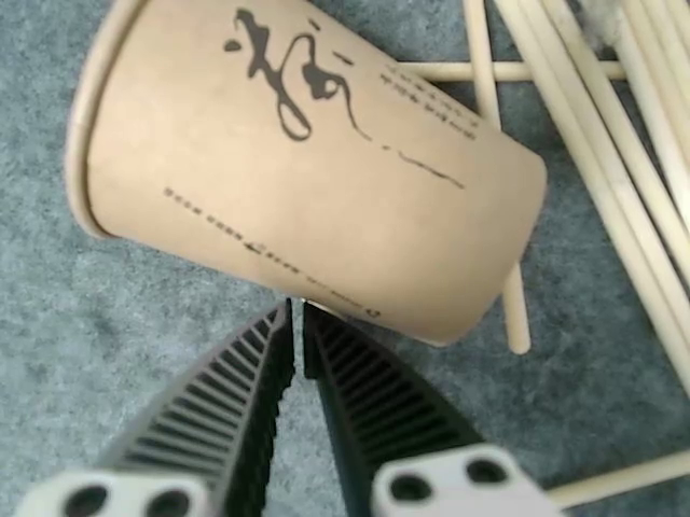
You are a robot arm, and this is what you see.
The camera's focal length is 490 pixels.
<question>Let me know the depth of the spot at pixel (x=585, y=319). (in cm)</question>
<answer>14.0</answer>
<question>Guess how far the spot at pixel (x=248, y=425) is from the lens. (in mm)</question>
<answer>87</answer>
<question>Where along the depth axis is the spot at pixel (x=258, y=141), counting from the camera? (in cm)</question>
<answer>9.0</answer>
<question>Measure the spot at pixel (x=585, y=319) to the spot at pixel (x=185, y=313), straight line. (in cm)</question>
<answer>11.7</answer>
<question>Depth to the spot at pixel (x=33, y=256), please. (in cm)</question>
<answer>15.1</answer>
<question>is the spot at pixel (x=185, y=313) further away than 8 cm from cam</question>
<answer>yes</answer>
